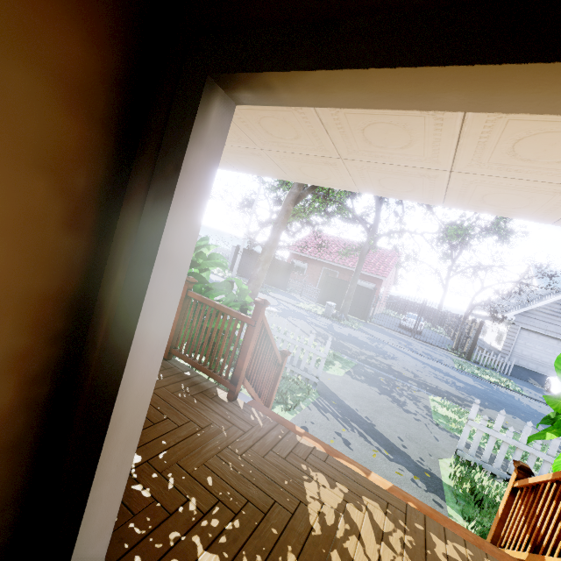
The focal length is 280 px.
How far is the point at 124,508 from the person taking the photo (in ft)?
5.32

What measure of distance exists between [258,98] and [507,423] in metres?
11.4

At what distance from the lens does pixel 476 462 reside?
4.87 metres

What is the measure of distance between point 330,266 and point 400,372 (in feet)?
60.0

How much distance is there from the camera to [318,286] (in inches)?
1119

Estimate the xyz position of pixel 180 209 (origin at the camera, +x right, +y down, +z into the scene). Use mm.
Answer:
(-330, -232, 922)

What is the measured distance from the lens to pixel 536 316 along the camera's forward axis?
17938mm

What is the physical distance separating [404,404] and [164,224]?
25.7 feet

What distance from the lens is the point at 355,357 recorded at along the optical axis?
34.8 feet

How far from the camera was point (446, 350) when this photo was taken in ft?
60.5

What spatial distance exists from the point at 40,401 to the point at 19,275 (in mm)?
471

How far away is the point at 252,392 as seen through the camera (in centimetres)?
346

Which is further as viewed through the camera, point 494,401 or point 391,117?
point 494,401

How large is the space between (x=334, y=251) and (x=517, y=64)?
29.2 metres

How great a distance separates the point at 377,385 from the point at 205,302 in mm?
6458

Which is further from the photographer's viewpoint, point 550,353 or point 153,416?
point 550,353

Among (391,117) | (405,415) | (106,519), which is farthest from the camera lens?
(405,415)

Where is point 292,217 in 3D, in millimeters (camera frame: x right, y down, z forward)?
(617, -3270, 14633)

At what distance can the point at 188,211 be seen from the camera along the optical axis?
95 cm

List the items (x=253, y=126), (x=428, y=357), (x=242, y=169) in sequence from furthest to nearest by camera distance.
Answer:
(x=428, y=357) → (x=242, y=169) → (x=253, y=126)

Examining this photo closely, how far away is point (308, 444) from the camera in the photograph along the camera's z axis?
275cm

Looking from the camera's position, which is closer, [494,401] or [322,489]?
[322,489]

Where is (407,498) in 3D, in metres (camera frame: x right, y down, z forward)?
(1.13, 1.94, 2.50)
